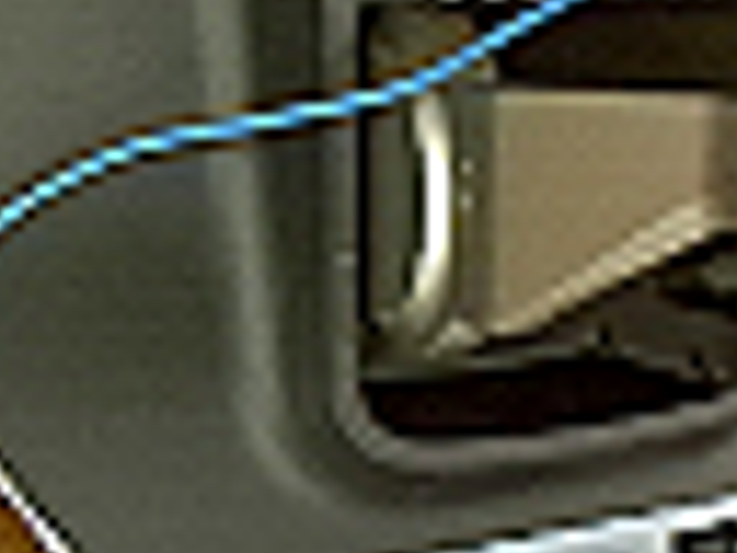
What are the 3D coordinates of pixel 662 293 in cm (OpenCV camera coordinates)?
(7.5, 0.4, 27.2)

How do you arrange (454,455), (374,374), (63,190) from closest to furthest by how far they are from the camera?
(63,190) < (454,455) < (374,374)

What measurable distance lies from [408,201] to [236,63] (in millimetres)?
86

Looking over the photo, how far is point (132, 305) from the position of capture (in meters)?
0.365

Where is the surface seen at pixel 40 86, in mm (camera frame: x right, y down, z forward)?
(-113, -65, 352)

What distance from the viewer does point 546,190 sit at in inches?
11.25

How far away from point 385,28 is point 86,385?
6.35 inches

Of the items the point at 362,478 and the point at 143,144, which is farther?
the point at 362,478

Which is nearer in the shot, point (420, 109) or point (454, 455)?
point (420, 109)

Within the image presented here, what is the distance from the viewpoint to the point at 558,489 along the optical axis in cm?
43.8

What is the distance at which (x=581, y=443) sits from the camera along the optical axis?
0.415 metres

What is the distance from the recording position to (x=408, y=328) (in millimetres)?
342

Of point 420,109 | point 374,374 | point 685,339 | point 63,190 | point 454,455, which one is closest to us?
point 685,339

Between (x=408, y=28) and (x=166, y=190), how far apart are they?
0.331ft

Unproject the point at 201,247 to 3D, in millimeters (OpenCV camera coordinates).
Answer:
(-60, -10, 368)

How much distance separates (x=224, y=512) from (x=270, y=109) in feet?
0.491

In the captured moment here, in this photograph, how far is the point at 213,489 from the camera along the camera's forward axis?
0.385 m

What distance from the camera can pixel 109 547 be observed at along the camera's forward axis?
1.238 feet

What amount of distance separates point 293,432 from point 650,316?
162 mm

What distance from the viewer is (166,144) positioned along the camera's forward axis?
342 millimetres

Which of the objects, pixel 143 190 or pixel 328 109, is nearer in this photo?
pixel 328 109

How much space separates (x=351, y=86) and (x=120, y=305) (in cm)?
11.1

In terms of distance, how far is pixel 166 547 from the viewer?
1.261 ft
